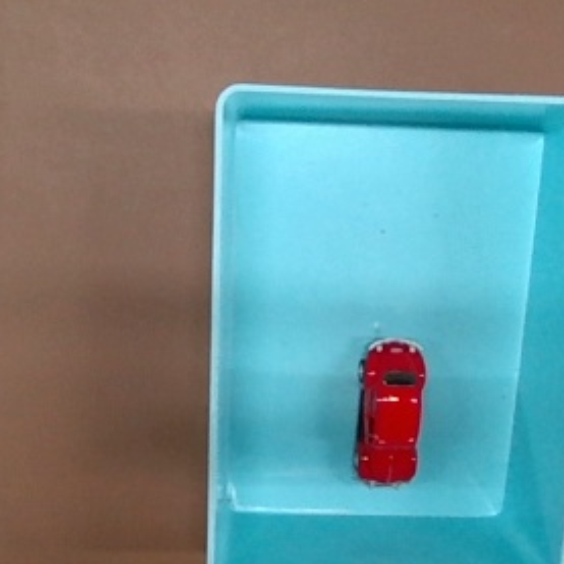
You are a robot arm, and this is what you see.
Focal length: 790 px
Is the toy broader than 3 cm? Yes or no?
Answer: Yes
Hey, the place where the blue box at [444, 220] is: how would the toy at [389, 373] have to move to get there, in the camera's left/right, up/down and forward/back? (Unit: centimeters) Count right and down and forward as positive.
Answer: [4.1, -11.0, 0.8]
